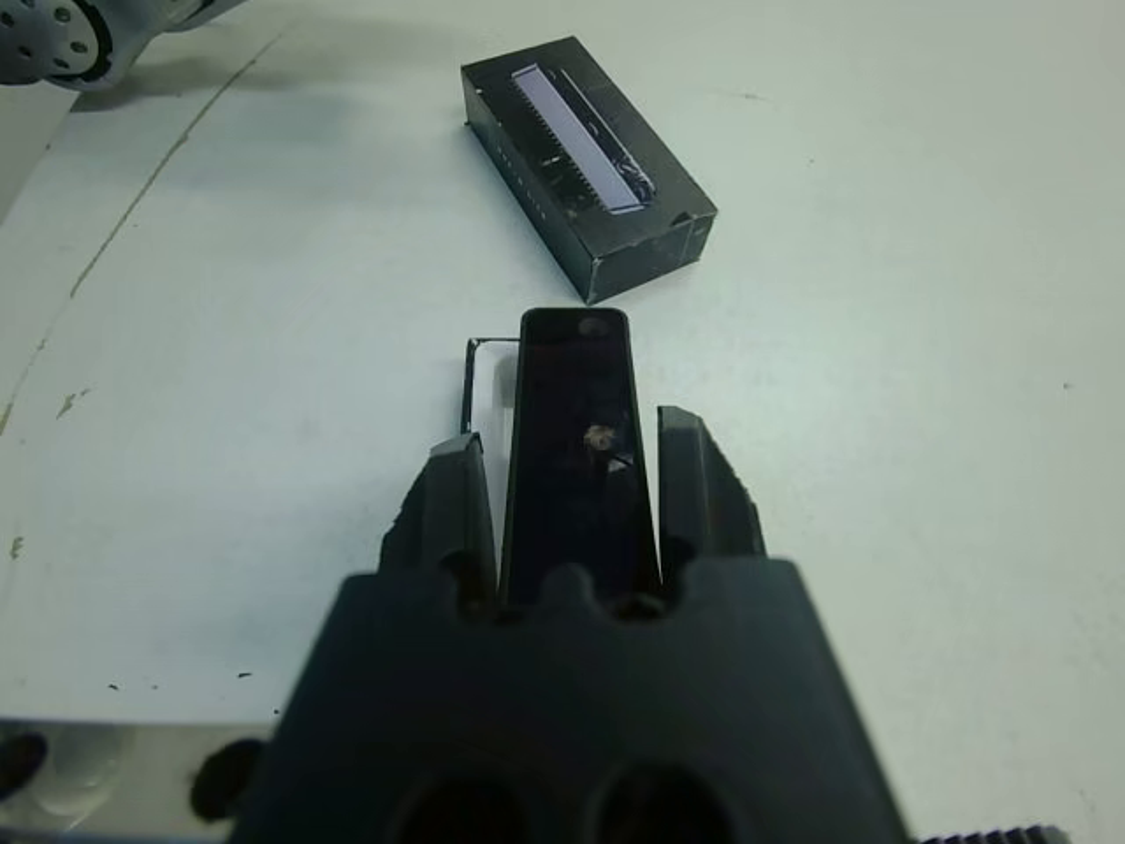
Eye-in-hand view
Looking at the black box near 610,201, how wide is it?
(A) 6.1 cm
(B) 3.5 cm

(A)

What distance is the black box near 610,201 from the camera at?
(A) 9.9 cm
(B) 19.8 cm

(B)

